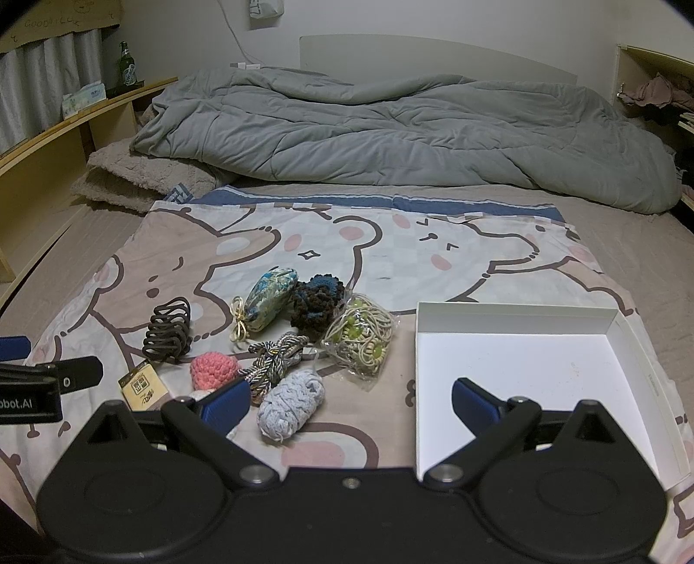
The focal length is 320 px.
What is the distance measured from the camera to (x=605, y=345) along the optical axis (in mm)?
369

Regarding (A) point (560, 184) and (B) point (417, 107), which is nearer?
(A) point (560, 184)

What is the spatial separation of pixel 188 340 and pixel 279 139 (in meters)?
0.580

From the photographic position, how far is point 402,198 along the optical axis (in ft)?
2.281

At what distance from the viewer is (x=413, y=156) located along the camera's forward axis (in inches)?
29.93

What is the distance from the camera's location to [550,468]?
48mm

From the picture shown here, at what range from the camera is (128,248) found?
540mm

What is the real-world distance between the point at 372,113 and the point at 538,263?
697mm

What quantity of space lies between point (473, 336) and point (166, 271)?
52.8 cm

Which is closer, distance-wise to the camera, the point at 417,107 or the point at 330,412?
the point at 330,412

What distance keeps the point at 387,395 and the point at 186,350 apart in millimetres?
270

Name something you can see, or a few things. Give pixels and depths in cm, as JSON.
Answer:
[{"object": "white empty box", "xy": [529, 369], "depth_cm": 35.6}]

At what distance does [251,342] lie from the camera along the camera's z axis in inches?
15.84

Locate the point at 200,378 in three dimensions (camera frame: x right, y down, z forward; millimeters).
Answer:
(-168, 84, 320)

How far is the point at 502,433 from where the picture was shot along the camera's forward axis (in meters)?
0.065

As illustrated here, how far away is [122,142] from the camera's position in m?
0.667

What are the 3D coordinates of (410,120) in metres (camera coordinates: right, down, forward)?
(0.175, -0.560, 0.879)

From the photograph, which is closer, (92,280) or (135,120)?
(92,280)
